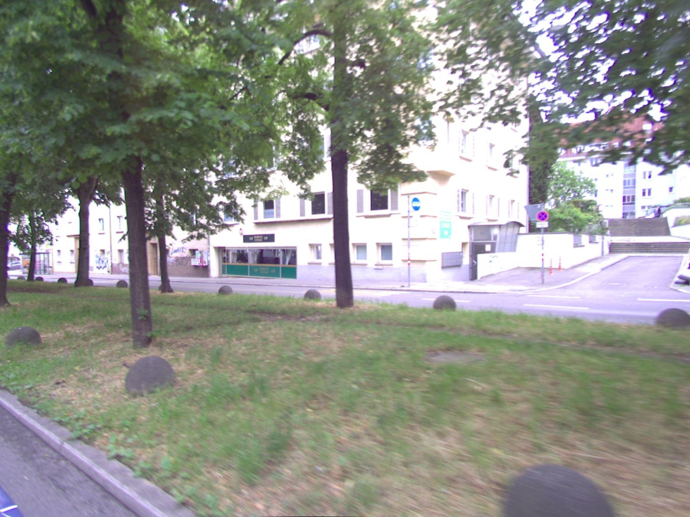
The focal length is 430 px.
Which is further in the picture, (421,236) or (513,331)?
(421,236)

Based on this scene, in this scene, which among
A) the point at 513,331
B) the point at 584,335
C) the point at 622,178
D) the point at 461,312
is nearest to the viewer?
the point at 584,335

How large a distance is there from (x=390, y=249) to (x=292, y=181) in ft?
37.8

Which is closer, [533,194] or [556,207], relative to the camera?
[533,194]

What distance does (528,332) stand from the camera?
6.27m

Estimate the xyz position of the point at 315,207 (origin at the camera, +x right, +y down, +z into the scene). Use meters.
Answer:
(-1.84, -3.06, 26.53)

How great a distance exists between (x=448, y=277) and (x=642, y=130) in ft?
50.9

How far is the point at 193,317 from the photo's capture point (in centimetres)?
825

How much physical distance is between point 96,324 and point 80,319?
78 centimetres

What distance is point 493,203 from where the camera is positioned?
88.4ft

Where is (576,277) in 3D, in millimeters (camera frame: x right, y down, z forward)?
(10300, 808, 20033)

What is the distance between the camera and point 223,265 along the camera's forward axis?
29.6 metres

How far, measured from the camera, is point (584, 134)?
6.16 m

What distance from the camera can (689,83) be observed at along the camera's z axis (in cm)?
239

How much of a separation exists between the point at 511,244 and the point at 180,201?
20487 mm

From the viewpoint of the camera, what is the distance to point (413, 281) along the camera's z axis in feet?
65.5

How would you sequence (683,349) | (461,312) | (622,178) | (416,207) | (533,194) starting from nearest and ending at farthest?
(683,349) → (461,312) → (416,207) → (533,194) → (622,178)

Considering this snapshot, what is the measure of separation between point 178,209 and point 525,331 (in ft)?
23.9

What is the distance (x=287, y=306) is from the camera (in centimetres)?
967

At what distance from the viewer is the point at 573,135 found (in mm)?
6081

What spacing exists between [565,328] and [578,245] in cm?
2206

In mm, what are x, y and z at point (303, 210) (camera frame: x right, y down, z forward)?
(-2361, -2654, 24127)

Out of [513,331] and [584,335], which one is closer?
[584,335]
